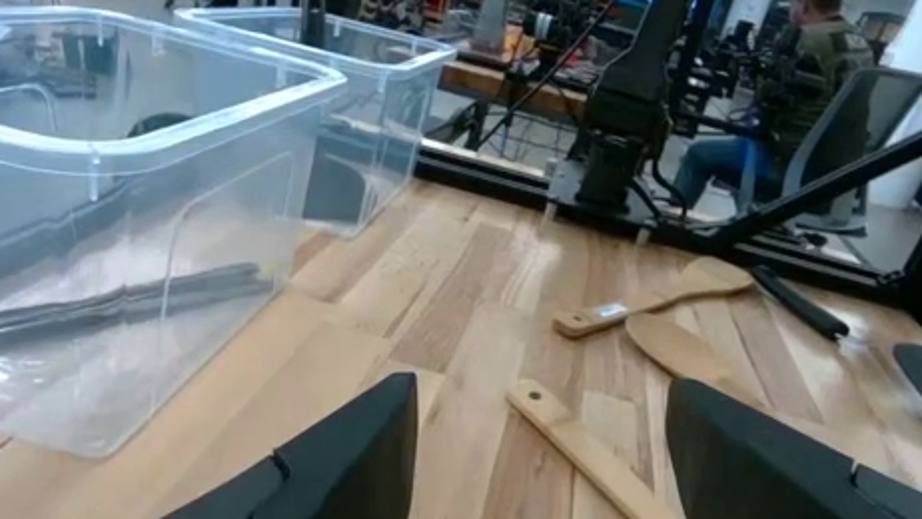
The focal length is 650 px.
> Is the wooden utensil at pixel (531, 398) still farther away than 20 centimetres along the line the tool tip is pointing?
yes
